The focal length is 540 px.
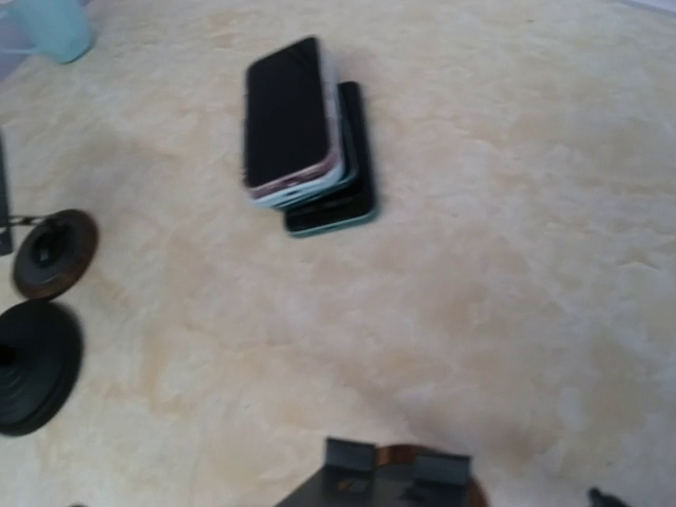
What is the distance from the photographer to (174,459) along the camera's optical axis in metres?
0.321

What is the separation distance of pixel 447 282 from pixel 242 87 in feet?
0.948

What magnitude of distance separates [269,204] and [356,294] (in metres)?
0.093

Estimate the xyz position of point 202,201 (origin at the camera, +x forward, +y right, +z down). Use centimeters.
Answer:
(43.3, -10.7, -4.3)

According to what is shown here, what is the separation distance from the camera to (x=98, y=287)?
41.3 centimetres

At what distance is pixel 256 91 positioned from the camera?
0.431m

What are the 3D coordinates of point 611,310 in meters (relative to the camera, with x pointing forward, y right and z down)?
(0.301, 0.167, 0.034)

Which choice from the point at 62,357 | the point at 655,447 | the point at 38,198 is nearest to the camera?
the point at 655,447

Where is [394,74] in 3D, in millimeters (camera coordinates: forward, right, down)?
(456, 54, -157)

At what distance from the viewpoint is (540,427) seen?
0.278 metres

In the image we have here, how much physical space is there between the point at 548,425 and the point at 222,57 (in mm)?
461

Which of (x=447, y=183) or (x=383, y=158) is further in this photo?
(x=383, y=158)

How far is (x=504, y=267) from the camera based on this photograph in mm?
334

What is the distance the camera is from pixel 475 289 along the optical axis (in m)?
0.331

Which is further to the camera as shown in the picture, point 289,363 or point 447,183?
point 447,183

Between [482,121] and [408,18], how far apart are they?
16.2cm

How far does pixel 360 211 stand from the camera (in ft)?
1.230

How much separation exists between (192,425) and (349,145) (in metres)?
0.224

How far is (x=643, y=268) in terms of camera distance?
30.8cm

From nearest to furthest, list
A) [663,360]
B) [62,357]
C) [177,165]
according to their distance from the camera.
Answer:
[663,360], [62,357], [177,165]

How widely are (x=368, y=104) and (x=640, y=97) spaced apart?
221 mm

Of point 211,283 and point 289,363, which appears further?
point 211,283

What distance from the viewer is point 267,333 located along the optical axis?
0.353 m
